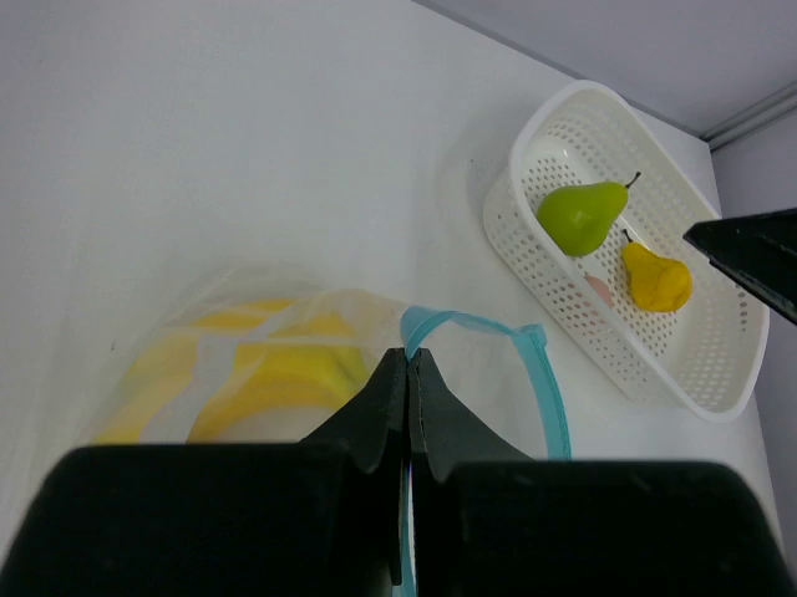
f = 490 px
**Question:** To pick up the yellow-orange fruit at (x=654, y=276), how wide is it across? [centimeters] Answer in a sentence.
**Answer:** Side to side, the width of the yellow-orange fruit at (x=654, y=276) is about 7.3 centimeters.

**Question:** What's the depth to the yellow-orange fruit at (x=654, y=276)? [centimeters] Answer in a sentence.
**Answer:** The camera is separated from the yellow-orange fruit at (x=654, y=276) by 53.7 centimeters.

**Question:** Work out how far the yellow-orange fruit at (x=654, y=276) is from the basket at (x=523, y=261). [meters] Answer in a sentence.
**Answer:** The estimated distance from the basket at (x=523, y=261) to the yellow-orange fruit at (x=654, y=276) is 0.177 meters.

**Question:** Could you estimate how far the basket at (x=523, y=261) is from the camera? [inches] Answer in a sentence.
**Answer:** The basket at (x=523, y=261) is at a depth of 18.4 inches.

